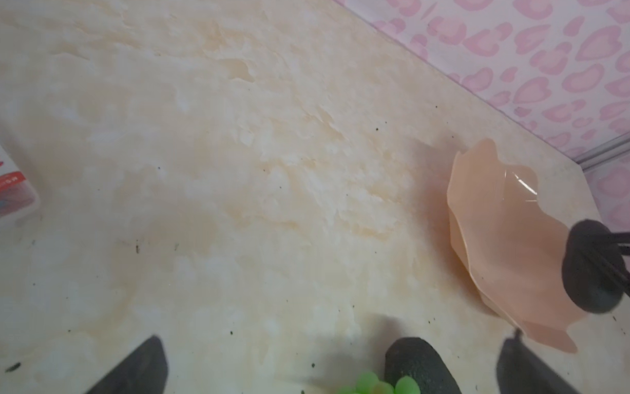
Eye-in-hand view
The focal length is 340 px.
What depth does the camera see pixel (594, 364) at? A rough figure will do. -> 518 millimeters
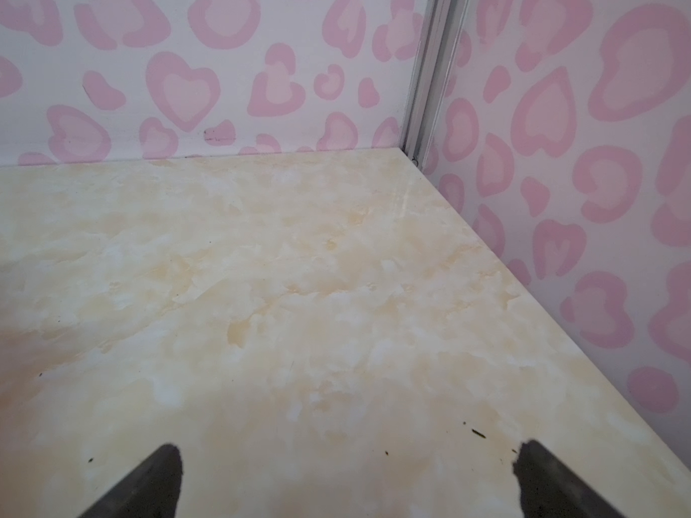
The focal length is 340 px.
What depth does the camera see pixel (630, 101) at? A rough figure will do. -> 261 millimeters
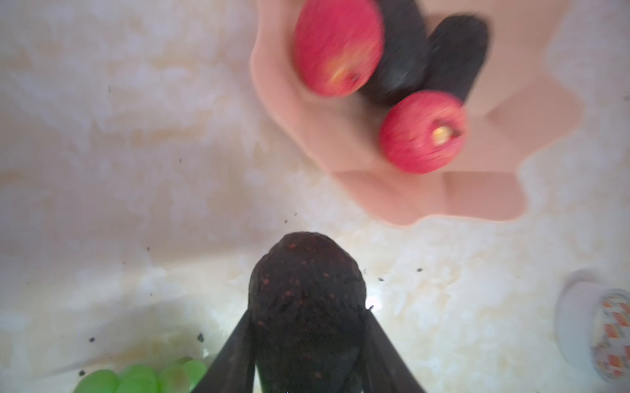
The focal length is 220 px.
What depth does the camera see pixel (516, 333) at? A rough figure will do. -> 229 millimeters
